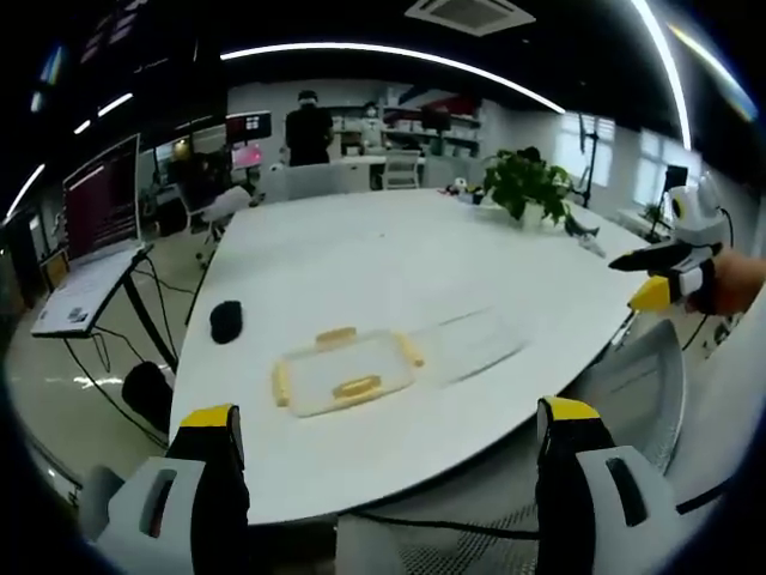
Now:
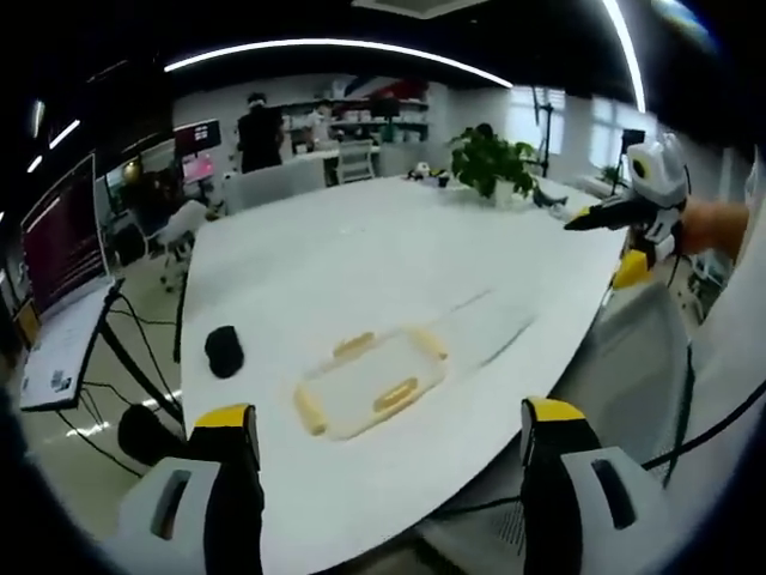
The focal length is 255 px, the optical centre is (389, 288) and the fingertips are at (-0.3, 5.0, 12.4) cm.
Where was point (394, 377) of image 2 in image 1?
[364, 373]
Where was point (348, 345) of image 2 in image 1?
[330, 335]
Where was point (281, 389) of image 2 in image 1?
[265, 362]
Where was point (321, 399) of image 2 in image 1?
[292, 378]
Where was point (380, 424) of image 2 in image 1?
[339, 411]
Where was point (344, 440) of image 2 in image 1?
[301, 417]
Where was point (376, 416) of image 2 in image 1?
[336, 402]
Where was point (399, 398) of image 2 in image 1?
[360, 390]
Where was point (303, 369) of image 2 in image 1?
[287, 349]
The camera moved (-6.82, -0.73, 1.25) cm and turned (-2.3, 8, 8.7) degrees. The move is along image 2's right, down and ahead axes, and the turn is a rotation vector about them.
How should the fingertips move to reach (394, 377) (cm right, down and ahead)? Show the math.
Match in image 1: (364, 373)
Lens distortion: small
With the camera's turn undone = (364, 373) rotated by (2.3, -8, -8.7) degrees = (341, 369)
Parallax in x = 341 - 394 = -53 px
Pixels from centre = 341 - 389 = -48 px
Depth = (focal length · move right - pixels from centre · move ahead) / parallax = (255 · (-6.82) - (-48) · 1.25) / (-53) = (-1739.1 - (-60)) / (-53) = -1679.1 / (-53) = 31.7 cm
Right of the camera ≈ 0.7 cm
Down from the camera ≈ 11.7 cm
Offset = (right, down, depth) - fingertips = (0.7, 11.7, 31.7) - (-0.3, 5.0, 12.4) = (1.0, 6.7, 19.3) cm
Would closing now pinch that exact spot? no
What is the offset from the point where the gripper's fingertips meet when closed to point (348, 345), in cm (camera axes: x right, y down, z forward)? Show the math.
Match in image 1: (330, 335)
Lens distortion: small
With the camera's turn undone = (330, 335) rotated by (2.3, -8, -8.7) degrees = (299, 338)
Parallax in x = 299 - 348 = -49 px
Pixels from centre = 299 - 389 = -90 px
Depth = (focal length · move right - pixels from centre · move ahead) / parallax = (255 · (-6.82) - (-90) · 1.25) / (-49) = (-1739.1 - (-112.5)) / (-49) = -1626.6 / (-49) = 33.2 cm
Right of the camera ≈ -5.4 cm
Down from the camera ≈ 7.7 cm
Offset = (right, down, depth) - fingertips = (-5.4, 7.7, 33.2) - (-0.3, 5.0, 12.4) = (-5.1, 2.7, 20.8) cm
Would closing now pinch that exact spot? no
